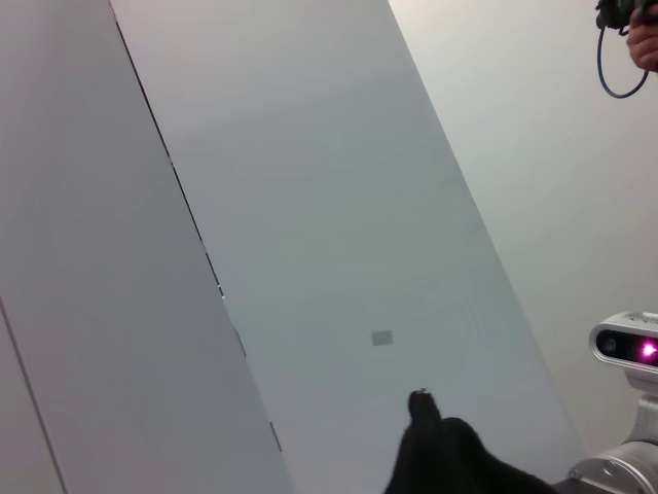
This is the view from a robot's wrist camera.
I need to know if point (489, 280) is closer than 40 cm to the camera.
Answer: Nope
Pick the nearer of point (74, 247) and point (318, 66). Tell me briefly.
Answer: Point (74, 247), by the look of it.
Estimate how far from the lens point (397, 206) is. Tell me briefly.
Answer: Close to 100.6 cm.
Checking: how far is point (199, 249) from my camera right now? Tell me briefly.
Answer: It's about 99.9 cm away.
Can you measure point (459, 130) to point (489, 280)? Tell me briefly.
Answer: 91.1 cm
